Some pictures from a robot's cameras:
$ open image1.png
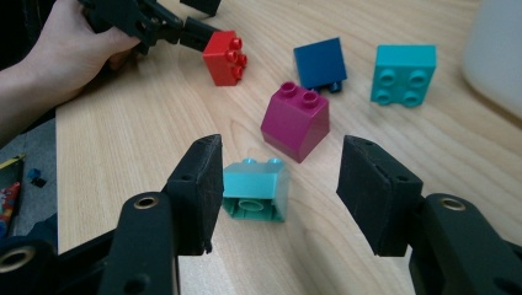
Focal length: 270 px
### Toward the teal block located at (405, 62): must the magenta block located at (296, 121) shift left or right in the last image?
right

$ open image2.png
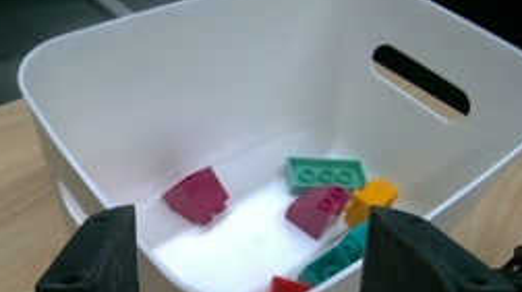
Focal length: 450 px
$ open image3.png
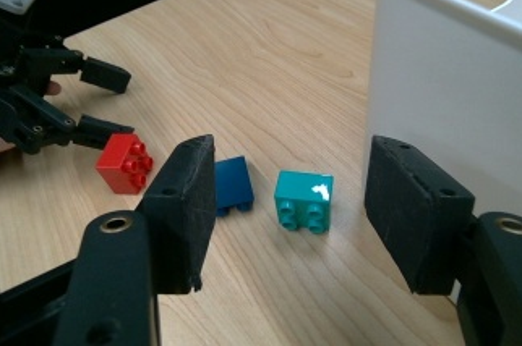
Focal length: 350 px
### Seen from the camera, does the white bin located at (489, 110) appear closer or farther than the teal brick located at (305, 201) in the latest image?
closer

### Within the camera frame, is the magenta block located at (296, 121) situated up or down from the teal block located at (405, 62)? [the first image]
down

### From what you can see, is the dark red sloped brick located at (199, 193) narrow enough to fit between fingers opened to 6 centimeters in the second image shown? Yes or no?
yes

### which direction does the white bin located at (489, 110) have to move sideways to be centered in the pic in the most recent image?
left

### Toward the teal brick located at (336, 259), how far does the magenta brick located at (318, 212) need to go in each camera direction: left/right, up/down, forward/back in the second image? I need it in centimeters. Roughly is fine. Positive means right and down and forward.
(1, 3, -2)

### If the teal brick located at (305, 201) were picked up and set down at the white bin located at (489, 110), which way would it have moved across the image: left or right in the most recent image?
right

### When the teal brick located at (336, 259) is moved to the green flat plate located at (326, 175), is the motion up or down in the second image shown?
up

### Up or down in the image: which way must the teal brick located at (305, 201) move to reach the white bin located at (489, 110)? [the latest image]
up

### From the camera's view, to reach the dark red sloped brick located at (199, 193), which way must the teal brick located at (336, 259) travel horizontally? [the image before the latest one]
left

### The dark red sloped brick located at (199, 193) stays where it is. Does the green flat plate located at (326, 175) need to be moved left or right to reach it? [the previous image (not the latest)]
left

